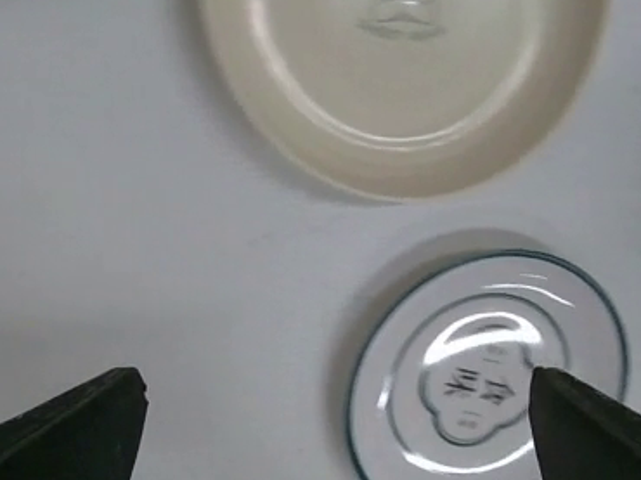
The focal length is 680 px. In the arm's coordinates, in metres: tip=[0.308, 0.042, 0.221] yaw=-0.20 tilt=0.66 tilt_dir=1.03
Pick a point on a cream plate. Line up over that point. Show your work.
Cream plate: pixel (406, 30)
Going straight down, the gripper lands at: (244, 235)
Error right in the image ≈ 0.081 m
Error up in the image ≈ 0.096 m
Image right, in the arm's axes = (cos(yaw), sin(yaw)) = (cos(-0.20), sin(-0.20)) = (0.980, -0.199)
Image up, in the arm's axes = (-sin(yaw), cos(yaw)) = (0.199, 0.980)
Move = error right × image right + error up × image up = 0.081 × (0.980, -0.199) + 0.096 × (0.199, 0.980) = (0.098, 0.078) m
Goal = tip + move = (0.308, 0.042) + (0.098, 0.078) = (0.406, 0.120) m
Length of the move = √(0.098² + 0.078²) = 0.125 m
Lined up before moving (within 0.02 m)? 0.125 ≥ 0.02, so no
